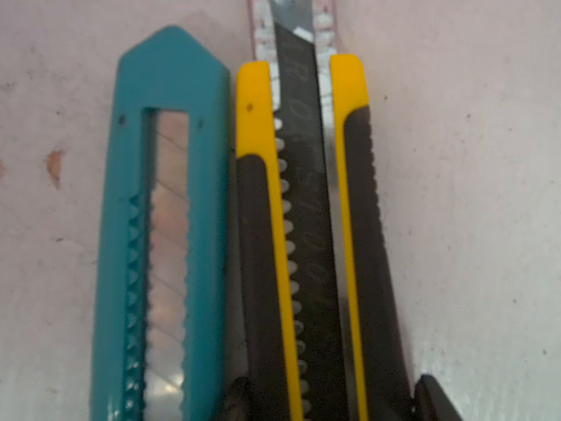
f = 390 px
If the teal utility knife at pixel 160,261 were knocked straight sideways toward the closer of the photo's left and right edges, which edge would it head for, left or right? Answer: left
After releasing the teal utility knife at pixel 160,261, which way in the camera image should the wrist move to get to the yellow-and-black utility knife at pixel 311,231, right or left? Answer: right
